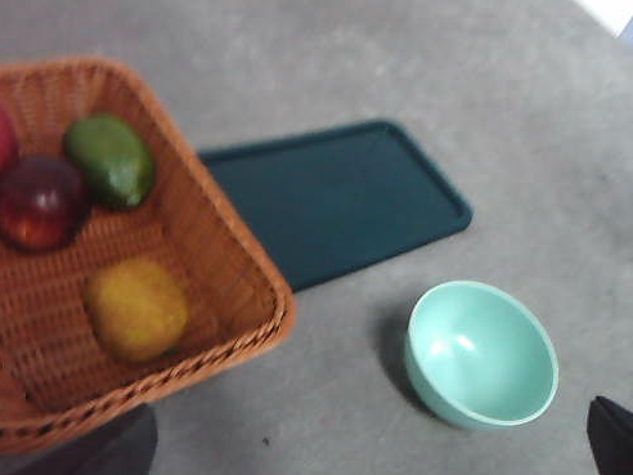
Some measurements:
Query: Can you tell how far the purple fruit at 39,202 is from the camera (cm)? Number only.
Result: 37.4
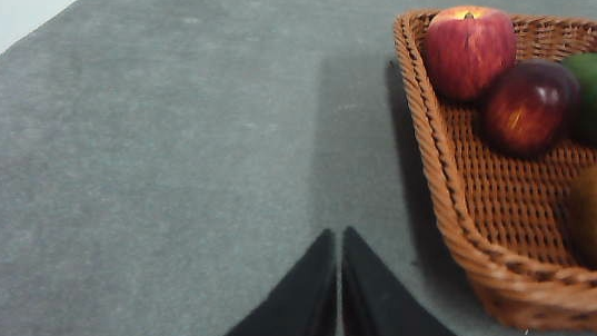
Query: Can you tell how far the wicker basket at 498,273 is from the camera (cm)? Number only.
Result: 19.6
